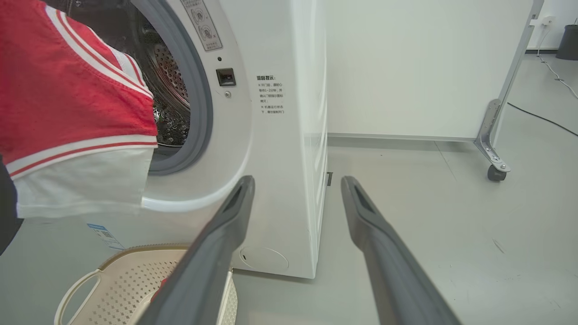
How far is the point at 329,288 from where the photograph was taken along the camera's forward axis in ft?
1.663

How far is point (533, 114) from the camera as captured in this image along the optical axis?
3.608 feet

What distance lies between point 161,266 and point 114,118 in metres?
0.381

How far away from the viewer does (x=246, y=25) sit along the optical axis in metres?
0.219

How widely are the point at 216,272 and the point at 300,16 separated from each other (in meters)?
0.250

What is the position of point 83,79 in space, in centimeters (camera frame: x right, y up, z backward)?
(-20.1, 9.7, -21.0)

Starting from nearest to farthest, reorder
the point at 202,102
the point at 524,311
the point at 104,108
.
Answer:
1. the point at 104,108
2. the point at 202,102
3. the point at 524,311

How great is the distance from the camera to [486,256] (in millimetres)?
529

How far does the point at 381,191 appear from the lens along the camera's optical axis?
0.754 metres

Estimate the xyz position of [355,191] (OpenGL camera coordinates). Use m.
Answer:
(0.032, -0.006, -0.106)

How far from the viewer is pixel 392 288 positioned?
6.6 centimetres

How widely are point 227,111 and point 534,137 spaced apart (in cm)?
134.0

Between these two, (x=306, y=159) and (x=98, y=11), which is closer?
(x=306, y=159)

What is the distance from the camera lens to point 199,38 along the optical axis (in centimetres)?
25.2

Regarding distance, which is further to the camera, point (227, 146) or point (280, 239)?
point (280, 239)

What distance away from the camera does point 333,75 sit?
78.8 cm

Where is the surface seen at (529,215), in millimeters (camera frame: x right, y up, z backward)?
(704, -111, -605)

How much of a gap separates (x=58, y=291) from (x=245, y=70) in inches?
30.18

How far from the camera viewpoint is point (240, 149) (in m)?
0.332

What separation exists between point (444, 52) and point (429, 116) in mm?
214

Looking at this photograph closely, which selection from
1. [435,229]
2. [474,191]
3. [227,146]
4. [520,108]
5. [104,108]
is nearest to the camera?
[104,108]

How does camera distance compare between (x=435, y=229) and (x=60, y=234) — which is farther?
(x=60, y=234)

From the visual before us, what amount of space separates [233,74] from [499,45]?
2.705 ft
